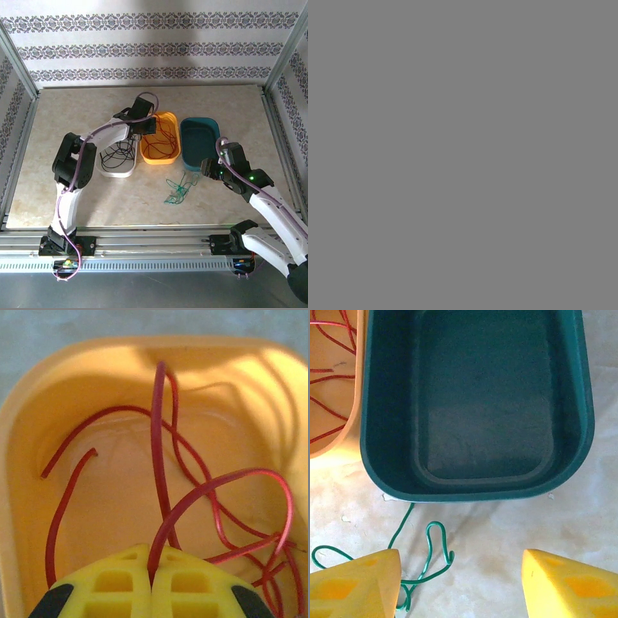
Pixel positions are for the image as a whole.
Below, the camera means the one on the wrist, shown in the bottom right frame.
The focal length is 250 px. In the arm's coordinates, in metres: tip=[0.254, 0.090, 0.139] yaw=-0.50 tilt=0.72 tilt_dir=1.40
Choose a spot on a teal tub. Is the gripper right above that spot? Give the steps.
Teal tub: at (579, 406)
Where the gripper would land: (501, 540)
Gap right in the picture ≈ 0.061 m
Gap up in the picture ≈ 0.088 m
Picture right, in the arm's axes = (cos(yaw), sin(yaw)) = (cos(-0.50), sin(-0.50)) = (0.878, -0.479)
Picture up, in the arm's axes = (-sin(yaw), cos(yaw)) = (0.479, 0.878)
Move = gap right × picture right + gap up × picture up = 0.061 × (0.878, -0.479) + 0.088 × (0.479, 0.878) = (0.096, 0.048) m
New position = tip + move = (0.254, 0.090) + (0.096, 0.048) = (0.350, 0.138) m
Length of the move = √(0.096² + 0.048²) = 0.107 m
Lined up (within 0.02 m)? 0.107 ≥ 0.02, so no
